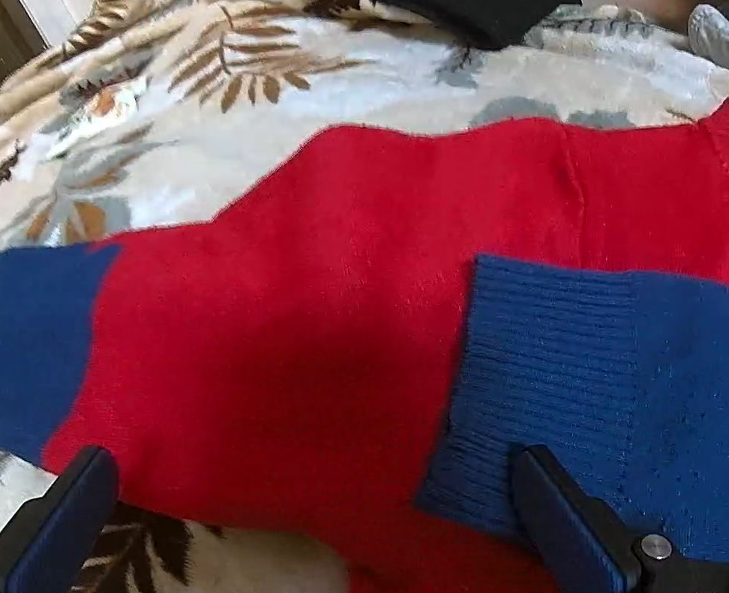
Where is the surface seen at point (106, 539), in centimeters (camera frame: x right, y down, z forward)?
(-8.7, 8.3, 12.3)

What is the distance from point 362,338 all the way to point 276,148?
14.2 cm

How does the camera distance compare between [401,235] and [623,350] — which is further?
[401,235]

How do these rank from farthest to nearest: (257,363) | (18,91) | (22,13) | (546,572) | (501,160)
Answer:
(22,13)
(18,91)
(501,160)
(257,363)
(546,572)

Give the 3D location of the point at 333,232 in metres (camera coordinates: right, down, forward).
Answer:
(-0.011, -0.023, 0.162)

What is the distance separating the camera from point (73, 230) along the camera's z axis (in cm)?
22.8

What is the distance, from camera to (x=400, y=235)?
0.521 feet

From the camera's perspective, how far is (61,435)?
0.447ft

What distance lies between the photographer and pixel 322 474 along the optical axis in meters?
0.12

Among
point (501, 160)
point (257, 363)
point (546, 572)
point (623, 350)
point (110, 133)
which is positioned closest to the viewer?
point (546, 572)

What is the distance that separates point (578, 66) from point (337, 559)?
0.945 ft

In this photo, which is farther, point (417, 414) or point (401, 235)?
point (401, 235)

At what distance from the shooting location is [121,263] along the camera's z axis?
0.18 metres

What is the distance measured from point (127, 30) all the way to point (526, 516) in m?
0.54

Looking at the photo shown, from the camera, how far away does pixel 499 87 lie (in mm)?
240

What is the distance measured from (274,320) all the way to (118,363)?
63 mm

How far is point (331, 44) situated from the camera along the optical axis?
31.3cm

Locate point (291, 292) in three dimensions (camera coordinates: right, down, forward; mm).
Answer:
(-25, -1, 154)

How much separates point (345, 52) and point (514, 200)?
0.21m

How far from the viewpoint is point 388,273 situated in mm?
151

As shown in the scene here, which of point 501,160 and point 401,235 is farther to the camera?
point 501,160

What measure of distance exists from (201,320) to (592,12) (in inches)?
14.16

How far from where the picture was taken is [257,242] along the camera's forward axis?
0.564ft
